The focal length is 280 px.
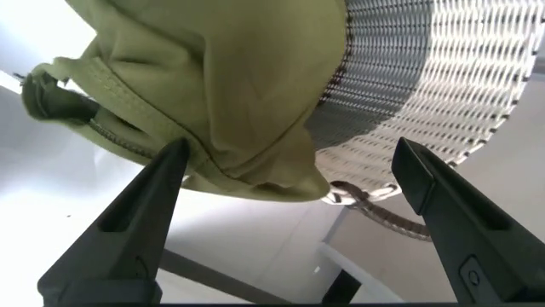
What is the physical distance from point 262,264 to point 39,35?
0.72 metres

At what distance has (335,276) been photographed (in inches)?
38.95

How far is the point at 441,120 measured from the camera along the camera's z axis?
1.343 ft

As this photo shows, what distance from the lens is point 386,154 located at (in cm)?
36.2

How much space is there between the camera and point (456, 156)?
32.7 cm

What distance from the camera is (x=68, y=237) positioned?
51.9 centimetres

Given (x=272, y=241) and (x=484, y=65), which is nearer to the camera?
(x=484, y=65)

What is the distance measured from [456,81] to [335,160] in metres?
0.26

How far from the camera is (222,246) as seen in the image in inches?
28.02

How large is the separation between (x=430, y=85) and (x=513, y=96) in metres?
0.11

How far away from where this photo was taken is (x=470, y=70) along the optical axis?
425mm

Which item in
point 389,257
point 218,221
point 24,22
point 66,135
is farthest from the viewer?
point 389,257

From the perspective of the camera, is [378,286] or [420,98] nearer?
[420,98]

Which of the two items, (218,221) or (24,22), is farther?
(218,221)

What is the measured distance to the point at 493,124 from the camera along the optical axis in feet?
1.20

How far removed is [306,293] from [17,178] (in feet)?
2.79

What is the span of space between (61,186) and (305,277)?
0.75 m

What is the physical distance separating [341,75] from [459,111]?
0.24 m

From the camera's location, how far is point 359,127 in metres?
0.46

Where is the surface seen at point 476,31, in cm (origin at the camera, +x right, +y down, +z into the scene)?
(30.1, -18.1, 40.0)

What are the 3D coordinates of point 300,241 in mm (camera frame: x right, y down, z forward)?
(91, 280, 878)

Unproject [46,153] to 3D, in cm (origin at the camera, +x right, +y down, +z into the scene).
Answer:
(-39.3, -0.1, 47.2)

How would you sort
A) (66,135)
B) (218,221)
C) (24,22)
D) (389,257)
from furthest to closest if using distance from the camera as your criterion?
(389,257)
(218,221)
(66,135)
(24,22)
